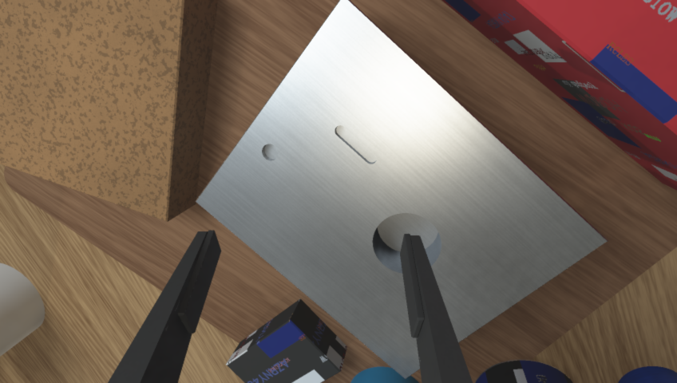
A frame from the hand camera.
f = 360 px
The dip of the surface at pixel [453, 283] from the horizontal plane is 0°.
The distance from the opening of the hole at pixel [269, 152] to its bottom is 3 millimetres.
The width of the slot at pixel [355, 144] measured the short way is 5 millimetres.
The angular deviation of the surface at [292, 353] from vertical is 90°.
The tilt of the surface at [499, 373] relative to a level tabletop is 90°.
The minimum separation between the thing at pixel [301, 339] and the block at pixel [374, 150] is 49 millimetres.
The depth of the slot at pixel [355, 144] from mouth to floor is 3 millimetres.
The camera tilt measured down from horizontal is 67°.
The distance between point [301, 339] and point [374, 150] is 150 millimetres.
